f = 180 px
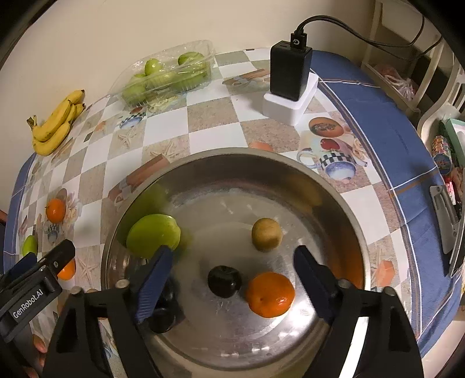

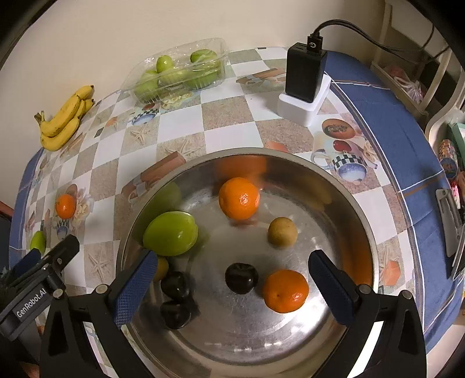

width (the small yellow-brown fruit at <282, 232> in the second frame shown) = 2.5 cm
